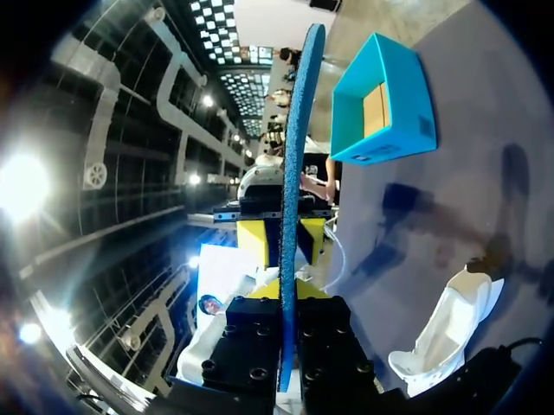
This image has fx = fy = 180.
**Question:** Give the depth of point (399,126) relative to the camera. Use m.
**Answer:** approx. 0.264 m

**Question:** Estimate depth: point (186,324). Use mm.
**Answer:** approx. 5780 mm

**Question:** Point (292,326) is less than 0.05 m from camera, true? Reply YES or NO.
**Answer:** NO

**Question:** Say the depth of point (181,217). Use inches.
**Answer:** approx. 233.1 in

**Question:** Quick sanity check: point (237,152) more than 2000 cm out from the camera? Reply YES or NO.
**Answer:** NO

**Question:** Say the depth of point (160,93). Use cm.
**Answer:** approx. 370.1 cm

